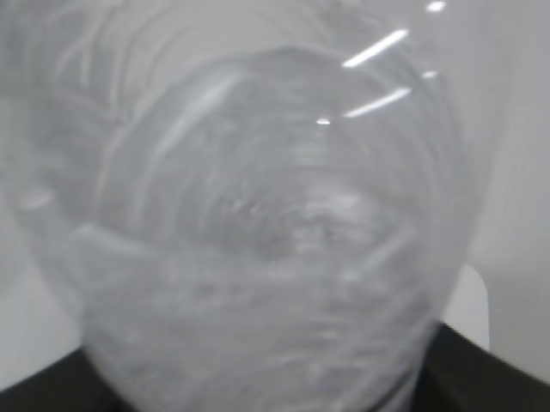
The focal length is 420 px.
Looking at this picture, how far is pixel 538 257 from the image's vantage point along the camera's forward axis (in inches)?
17.33

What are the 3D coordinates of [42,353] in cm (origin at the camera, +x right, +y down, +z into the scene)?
(-14.4, 10.0, 26.1)

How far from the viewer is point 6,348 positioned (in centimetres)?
25.3

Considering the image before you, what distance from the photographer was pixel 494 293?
1.536 ft

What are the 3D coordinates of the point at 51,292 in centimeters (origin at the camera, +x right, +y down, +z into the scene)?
(-15.1, 6.8, 28.4)

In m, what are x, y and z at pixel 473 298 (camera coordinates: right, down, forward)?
(0.212, 0.116, 0.458)

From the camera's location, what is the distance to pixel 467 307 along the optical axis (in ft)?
1.476

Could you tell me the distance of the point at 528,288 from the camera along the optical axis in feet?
1.509

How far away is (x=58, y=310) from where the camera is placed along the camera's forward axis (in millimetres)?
280

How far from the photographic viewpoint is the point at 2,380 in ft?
0.796

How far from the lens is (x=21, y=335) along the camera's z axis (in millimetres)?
261

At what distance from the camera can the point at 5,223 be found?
0.294 m
